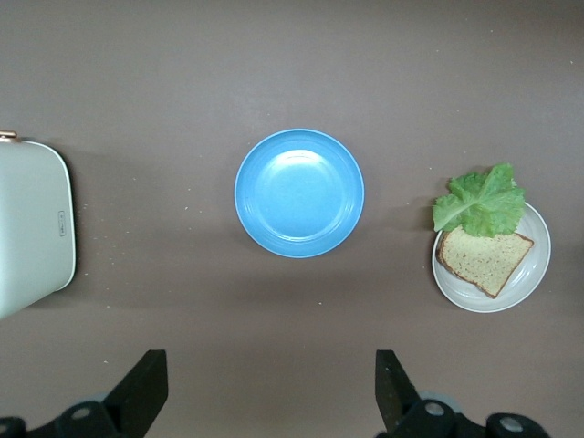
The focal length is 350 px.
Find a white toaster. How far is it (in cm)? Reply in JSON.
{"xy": [37, 227], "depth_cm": 46.4}
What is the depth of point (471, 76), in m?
0.55
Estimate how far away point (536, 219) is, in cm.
57.4
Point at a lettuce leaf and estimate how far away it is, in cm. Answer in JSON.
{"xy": [485, 203], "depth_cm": 54.3}
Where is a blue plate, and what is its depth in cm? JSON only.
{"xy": [298, 182], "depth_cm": 55.6}
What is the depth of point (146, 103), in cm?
53.4
